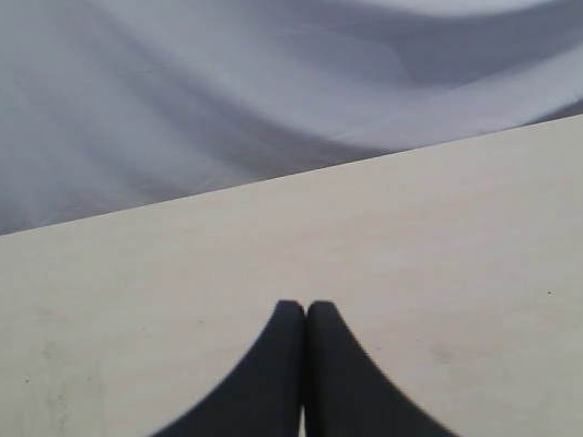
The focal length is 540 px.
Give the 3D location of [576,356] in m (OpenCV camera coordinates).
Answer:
(0.184, 0.089, 0.353)

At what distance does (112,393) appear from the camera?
1.333 ft

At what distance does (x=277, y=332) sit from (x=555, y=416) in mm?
285

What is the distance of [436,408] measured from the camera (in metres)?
0.339

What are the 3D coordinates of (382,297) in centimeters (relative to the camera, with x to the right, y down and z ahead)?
(7.4, 6.4, 43.9)

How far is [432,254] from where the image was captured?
47.6cm

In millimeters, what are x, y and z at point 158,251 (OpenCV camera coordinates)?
(-141, 35, 573)

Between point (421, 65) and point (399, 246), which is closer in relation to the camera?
point (399, 246)

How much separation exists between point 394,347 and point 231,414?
1.098ft

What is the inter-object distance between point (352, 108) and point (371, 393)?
0.905 meters

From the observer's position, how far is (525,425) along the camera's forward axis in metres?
0.318

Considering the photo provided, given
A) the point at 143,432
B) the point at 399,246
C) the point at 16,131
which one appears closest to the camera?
the point at 143,432

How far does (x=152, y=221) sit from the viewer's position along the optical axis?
638mm

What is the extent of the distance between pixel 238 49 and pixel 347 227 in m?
0.460

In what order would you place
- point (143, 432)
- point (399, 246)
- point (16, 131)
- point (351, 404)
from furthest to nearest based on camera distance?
point (16, 131)
point (399, 246)
point (143, 432)
point (351, 404)

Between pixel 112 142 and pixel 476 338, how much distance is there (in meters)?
0.735

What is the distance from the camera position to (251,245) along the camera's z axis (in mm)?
547

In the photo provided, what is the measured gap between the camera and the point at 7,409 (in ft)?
1.362

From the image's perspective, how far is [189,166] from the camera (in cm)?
96.7

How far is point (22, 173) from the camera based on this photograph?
94.3cm

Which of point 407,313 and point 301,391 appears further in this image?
point 407,313

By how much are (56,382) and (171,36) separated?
59.3 cm

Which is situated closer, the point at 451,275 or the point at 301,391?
the point at 301,391
